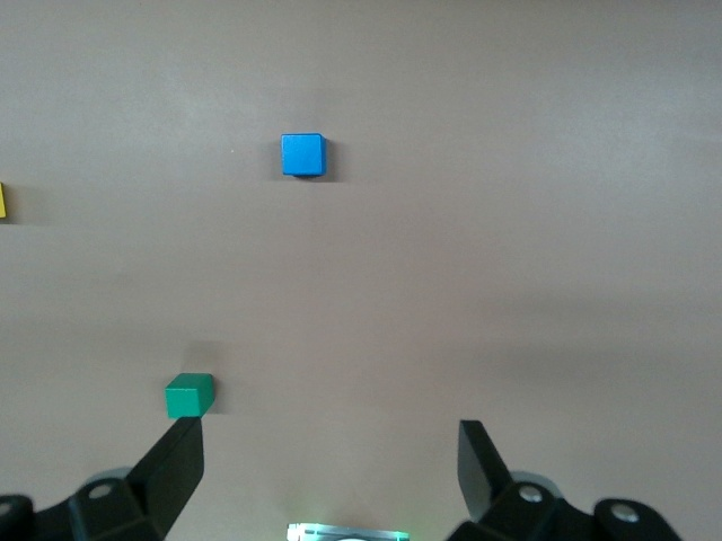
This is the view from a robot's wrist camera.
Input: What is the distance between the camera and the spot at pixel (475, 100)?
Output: 0.562m
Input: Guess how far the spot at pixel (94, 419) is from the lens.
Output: 0.685m
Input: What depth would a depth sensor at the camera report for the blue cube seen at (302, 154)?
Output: 0.534m
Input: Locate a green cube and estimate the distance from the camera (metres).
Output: (188, 395), 0.614m
